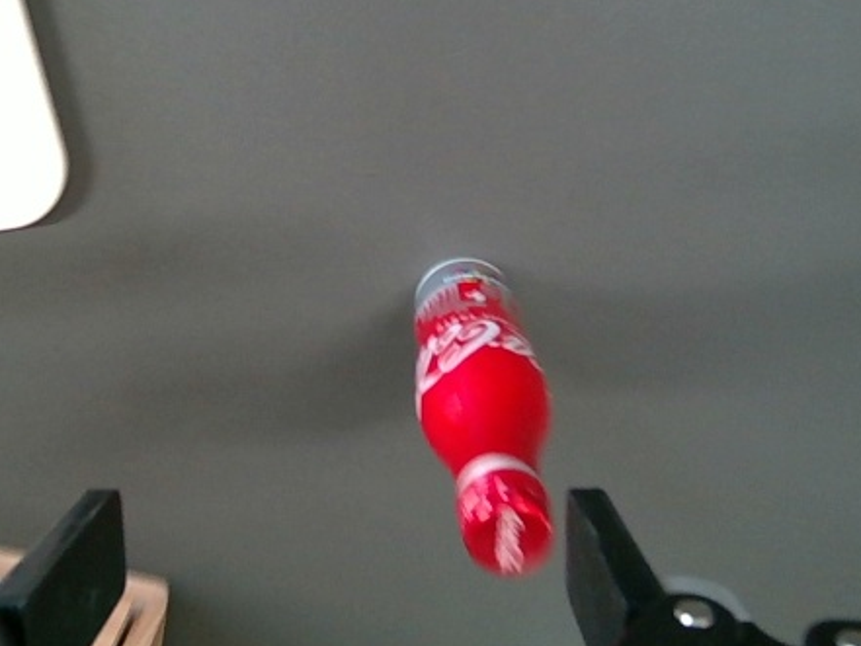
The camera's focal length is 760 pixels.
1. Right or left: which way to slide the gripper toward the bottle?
right
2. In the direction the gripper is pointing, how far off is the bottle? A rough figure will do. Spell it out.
eleven centimetres
